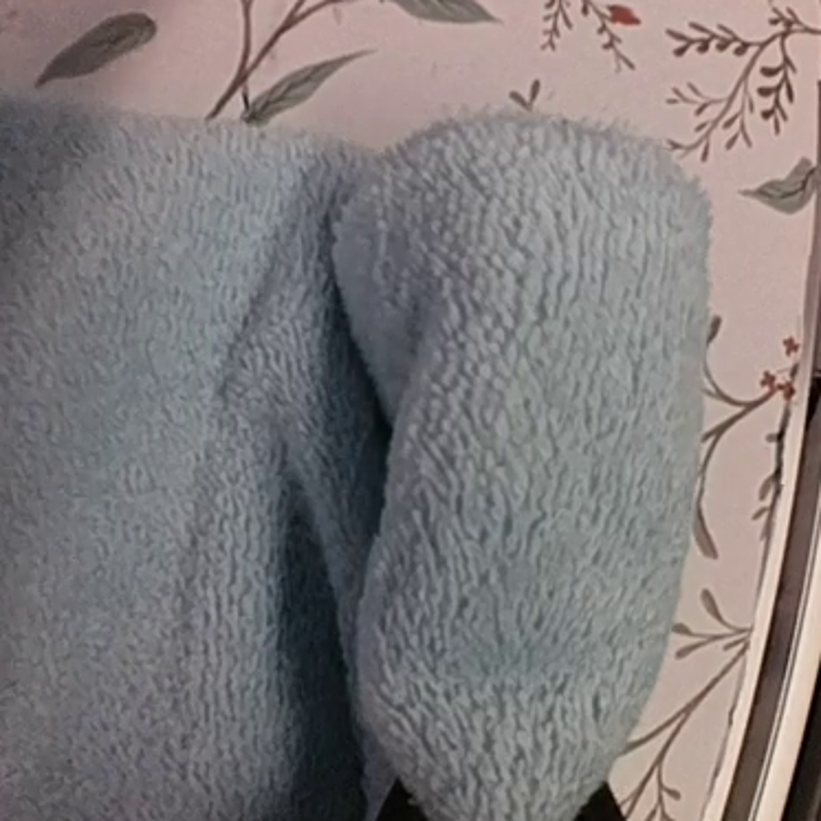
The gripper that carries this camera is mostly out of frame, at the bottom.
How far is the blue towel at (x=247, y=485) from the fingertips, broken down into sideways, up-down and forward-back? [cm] 3.8cm to the left, 3.2cm up and 3.1cm forward
